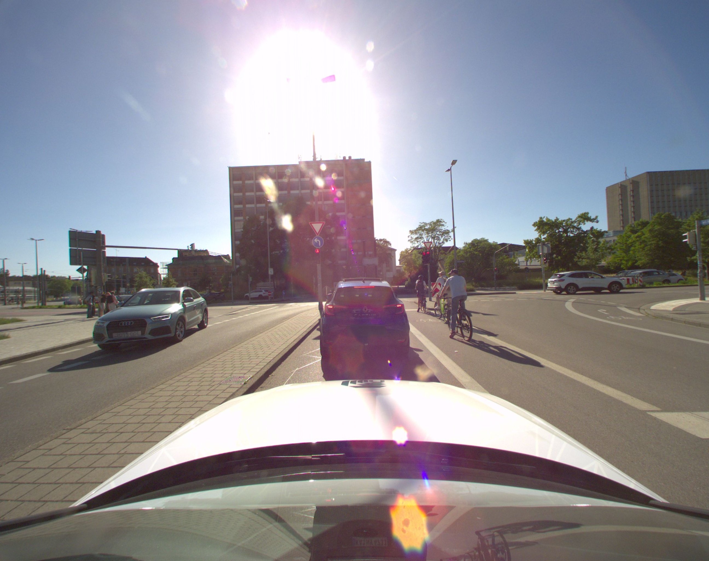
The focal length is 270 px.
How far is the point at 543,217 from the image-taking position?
45.6 metres

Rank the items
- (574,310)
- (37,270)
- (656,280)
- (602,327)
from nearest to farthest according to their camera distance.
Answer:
(602,327) → (574,310) → (656,280) → (37,270)

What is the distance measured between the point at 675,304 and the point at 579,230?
144ft

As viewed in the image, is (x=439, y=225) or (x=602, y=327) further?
(x=439, y=225)

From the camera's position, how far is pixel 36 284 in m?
57.5

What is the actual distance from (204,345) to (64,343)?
17.0 feet

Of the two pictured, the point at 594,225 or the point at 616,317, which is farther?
the point at 594,225

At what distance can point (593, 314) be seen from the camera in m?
10.3

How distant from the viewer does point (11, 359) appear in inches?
254

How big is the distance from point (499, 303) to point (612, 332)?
8082mm

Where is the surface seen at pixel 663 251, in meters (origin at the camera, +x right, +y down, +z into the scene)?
(51.90, -4.56, 45.33)

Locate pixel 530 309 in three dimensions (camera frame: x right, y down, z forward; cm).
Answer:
(775, 139, 1201)

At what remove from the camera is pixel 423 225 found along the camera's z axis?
2612 inches

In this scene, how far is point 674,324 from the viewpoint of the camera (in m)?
7.91

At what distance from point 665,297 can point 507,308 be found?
27.4 feet

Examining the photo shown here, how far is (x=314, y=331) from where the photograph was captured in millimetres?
8056

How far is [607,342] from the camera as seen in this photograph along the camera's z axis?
6.17 meters

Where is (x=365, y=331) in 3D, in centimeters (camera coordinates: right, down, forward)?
(12, 98, 498)

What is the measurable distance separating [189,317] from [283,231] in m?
43.7

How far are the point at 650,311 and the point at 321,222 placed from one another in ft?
46.8

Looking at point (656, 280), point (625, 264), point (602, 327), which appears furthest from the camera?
point (625, 264)

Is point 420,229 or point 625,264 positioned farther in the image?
point 420,229

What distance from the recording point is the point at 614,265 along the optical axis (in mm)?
55341
